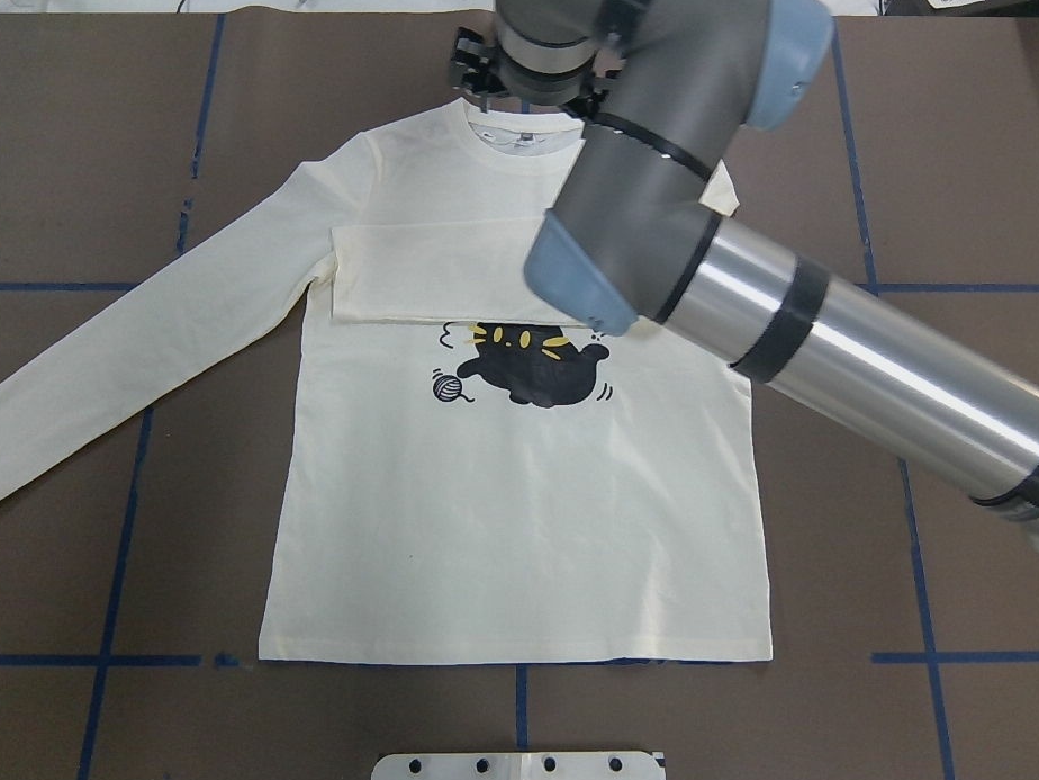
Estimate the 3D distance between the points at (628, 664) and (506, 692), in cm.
11.9
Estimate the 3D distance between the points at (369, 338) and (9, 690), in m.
0.475
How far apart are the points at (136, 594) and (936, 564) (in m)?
0.795
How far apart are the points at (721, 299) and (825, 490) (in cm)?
46.1
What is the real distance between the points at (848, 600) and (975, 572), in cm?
13.4
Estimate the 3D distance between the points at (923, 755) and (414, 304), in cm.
67.9
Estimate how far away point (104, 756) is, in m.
0.720
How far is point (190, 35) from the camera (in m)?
1.024
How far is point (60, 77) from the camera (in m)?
0.992
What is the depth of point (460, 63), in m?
0.605
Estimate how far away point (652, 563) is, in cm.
78.2
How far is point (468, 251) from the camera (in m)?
0.907
